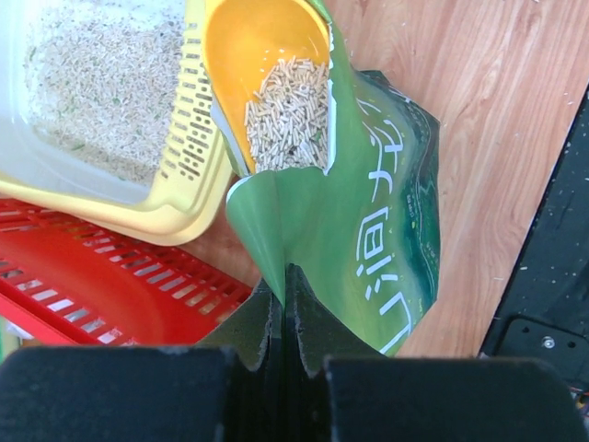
**Question:** The spot at pixel column 542, row 67 is less than 20cm from camera, true? Write 1 for yes and 0 for no.
**Answer:** 0

**Question:** I'm wondering how far the spot at pixel column 68, row 120 is from the spot at pixel column 542, row 67. Report lengths in cm. Roughly is fine. Tell me briefly.
**Answer:** About 52cm.

**Question:** Work out how far the spot at pixel column 340, row 352 is from the camera's viewpoint. Report lengths in cm. Roughly is fine. Answer in a sentence.
**Answer:** I'd estimate 8cm.

**Question:** Next: the spot at pixel column 371, row 43 or the spot at pixel column 34, row 267, which is closer to the camera? Reply in plain English.
**Answer:** The spot at pixel column 34, row 267, by the look of it.

**Question:** Compute the depth of the spot at pixel column 68, row 120 in camera coordinates. Report lengths in cm. Roughly is fine. Tell me briefly.
**Answer:** About 49cm.

**Question:** At what distance from the camera does the spot at pixel column 350, row 269 appear, in cm? Roughly is fine. Tell me briefly.
**Answer:** 19cm, roughly.

**Question:** Find the depth of the spot at pixel column 8, row 27. Report lengths in cm. Roughly is fine. Tell me briefly.
**Answer:** Estimated at 47cm.

